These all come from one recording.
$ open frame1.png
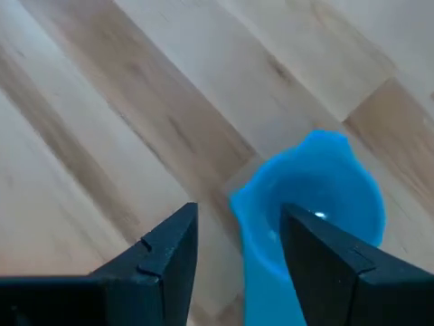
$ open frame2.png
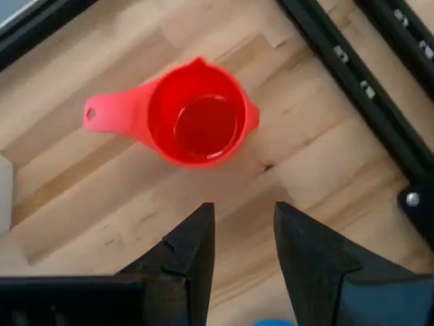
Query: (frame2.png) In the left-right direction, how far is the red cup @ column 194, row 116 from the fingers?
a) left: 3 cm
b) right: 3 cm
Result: a
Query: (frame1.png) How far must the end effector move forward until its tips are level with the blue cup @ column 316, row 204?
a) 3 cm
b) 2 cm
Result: a
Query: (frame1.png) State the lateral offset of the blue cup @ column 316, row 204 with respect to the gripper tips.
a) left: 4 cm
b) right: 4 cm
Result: b
